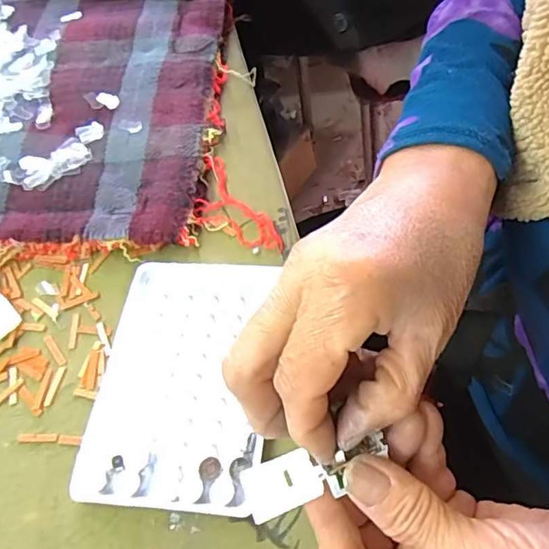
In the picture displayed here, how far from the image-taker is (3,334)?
339mm

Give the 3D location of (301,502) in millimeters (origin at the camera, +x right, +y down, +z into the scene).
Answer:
(12, 82, 200)

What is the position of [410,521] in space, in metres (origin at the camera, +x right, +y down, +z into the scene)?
(0.050, 0.087, 0.190)

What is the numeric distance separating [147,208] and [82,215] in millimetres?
45

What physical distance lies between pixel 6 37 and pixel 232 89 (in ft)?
0.679

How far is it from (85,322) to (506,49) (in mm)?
293

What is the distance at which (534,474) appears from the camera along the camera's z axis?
13.52 inches

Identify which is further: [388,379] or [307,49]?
[307,49]

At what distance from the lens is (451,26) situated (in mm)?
293

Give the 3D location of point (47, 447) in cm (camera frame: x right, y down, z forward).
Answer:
(-11.6, 8.9, 30.3)

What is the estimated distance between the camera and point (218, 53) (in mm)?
408

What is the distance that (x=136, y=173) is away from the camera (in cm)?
36.1

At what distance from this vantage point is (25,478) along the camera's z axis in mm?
297

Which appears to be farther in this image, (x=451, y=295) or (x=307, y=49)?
(x=307, y=49)

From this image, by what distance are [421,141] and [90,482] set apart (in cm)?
23.1

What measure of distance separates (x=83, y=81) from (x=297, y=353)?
0.328 m

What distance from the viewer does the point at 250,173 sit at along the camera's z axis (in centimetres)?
35.8

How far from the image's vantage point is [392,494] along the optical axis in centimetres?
19.5

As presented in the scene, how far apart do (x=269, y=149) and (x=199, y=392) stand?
0.171 m

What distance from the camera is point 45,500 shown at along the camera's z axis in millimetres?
290
